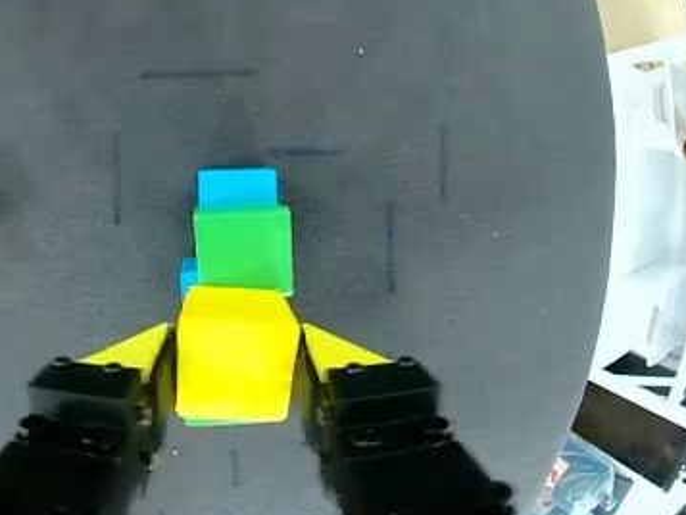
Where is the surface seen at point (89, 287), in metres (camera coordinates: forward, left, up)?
(0.160, 0.113, -0.018)

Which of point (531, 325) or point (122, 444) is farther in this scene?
point (531, 325)

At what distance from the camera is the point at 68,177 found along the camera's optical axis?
146 mm

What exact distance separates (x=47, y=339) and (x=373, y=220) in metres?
0.172

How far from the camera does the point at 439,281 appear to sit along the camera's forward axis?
0.218m

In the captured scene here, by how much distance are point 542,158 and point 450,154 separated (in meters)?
0.075

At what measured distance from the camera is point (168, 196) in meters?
0.164

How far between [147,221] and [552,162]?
0.238 m

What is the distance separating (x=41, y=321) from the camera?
15.4cm

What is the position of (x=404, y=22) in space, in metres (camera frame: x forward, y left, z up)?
(0.184, -0.037, 0.118)

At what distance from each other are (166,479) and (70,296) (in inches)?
4.71

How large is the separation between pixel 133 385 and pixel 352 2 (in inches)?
7.46

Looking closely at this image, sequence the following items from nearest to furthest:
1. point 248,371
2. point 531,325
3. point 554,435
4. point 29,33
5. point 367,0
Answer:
point 248,371
point 29,33
point 367,0
point 531,325
point 554,435

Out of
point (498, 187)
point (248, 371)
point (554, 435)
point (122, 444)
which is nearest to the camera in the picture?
point (122, 444)

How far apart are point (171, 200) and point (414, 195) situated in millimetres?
117

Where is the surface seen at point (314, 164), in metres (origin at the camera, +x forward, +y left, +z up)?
(0.183, 0.013, 0.043)

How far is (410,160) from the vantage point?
19.9 centimetres

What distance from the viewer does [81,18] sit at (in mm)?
132

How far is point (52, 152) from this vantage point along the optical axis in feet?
0.464

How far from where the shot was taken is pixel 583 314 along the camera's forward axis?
0.274 m

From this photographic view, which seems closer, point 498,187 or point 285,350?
point 285,350

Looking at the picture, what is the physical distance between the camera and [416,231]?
0.207 metres

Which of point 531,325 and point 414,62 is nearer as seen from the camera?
point 414,62
